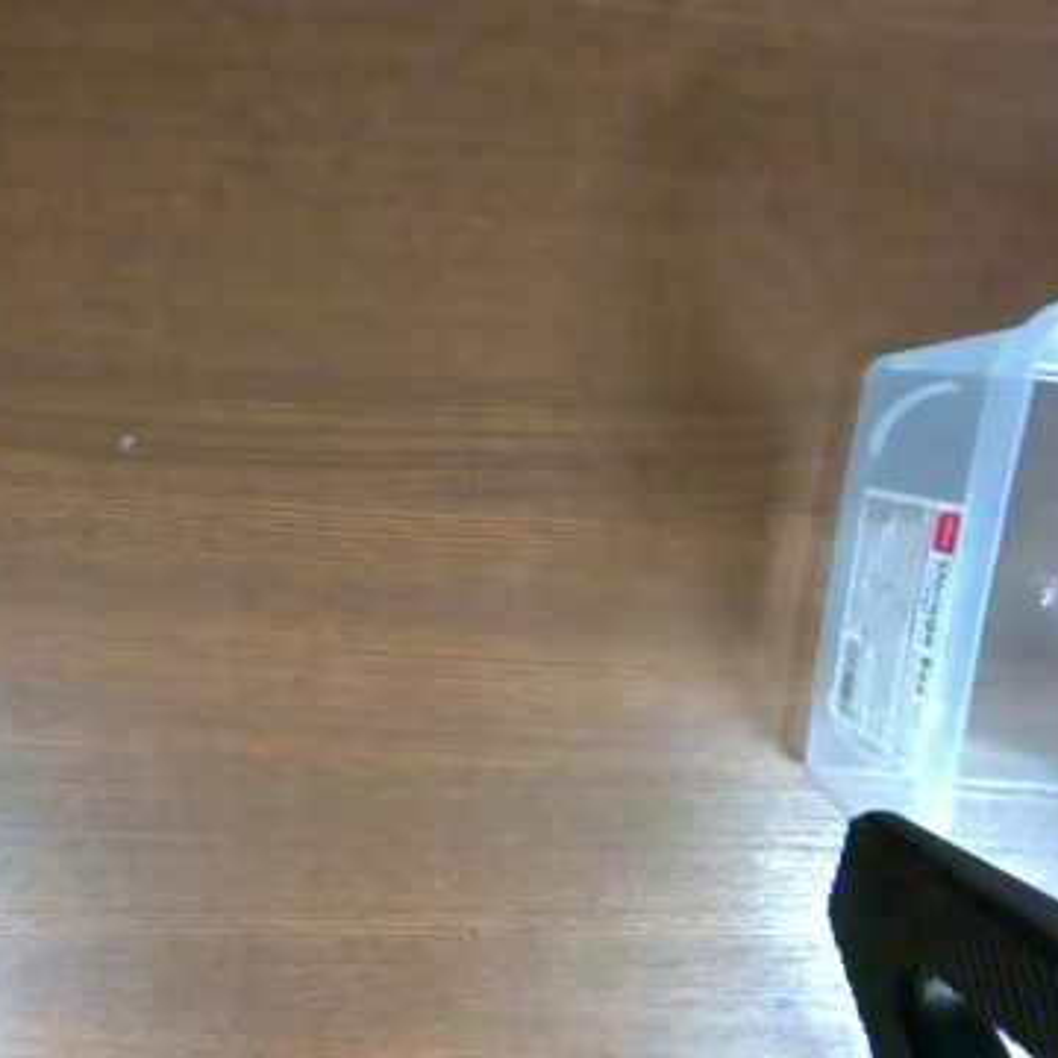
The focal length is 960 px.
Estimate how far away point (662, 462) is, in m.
0.35
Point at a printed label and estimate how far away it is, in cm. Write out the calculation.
Location: (894, 630)
Opposite edges: (875, 751), (916, 499)
Span in pixels = √((916 − 875)² + (751 − 499)²) = 255 px
True span ≈ 8.1 cm
Distance from the camera = focal length × true span ÷ span in pixels = 960 × 8.1 ÷ 255 = 30.5 cm
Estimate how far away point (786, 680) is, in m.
0.36
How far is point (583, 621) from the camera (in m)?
0.36
